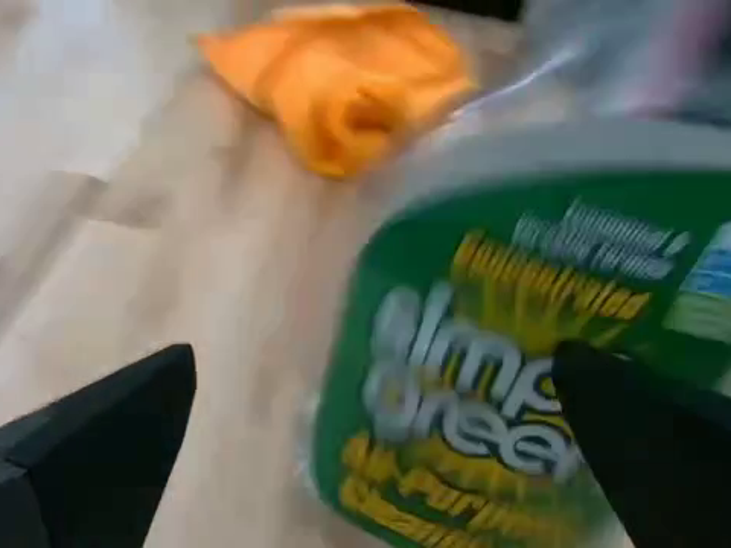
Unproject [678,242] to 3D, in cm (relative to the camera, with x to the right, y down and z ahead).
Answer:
(6.7, -0.7, 10.9)

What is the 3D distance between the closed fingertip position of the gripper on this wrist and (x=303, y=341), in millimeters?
126

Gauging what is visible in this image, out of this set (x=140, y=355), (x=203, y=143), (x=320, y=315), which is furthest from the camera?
(x=203, y=143)

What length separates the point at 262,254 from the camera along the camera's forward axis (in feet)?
0.854

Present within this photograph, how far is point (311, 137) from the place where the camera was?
0.963 ft

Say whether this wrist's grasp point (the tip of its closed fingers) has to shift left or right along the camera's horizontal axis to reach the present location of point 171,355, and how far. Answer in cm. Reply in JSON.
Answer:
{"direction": "left", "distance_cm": 4.1}

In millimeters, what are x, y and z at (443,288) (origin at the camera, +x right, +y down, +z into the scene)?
(19, 4, 124)

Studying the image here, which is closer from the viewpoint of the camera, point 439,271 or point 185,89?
point 439,271

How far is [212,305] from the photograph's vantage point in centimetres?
23.6

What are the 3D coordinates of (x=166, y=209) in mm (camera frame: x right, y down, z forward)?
(-112, -36, 270)

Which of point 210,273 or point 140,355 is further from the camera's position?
point 210,273

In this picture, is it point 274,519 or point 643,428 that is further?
point 274,519

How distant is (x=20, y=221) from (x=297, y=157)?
0.529ft

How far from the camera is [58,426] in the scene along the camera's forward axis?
63mm

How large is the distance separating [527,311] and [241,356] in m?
0.141

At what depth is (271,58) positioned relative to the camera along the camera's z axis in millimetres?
305

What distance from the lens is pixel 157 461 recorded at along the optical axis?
0.085m

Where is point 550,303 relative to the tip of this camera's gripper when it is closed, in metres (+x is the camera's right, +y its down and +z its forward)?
(0.040, -0.013, 0.009)

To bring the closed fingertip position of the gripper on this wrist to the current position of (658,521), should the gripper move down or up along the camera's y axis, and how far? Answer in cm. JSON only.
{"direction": "down", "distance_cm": 1.9}

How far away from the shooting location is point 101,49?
1.193ft

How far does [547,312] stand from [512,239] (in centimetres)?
2.0

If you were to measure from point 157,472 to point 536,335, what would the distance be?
0.292 feet

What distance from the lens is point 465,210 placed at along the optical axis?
11.5 cm

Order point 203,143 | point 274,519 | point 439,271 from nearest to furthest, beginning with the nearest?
point 439,271 → point 274,519 → point 203,143

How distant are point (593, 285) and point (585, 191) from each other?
0.072 feet

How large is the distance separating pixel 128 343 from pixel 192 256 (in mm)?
57

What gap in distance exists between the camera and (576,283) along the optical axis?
116mm
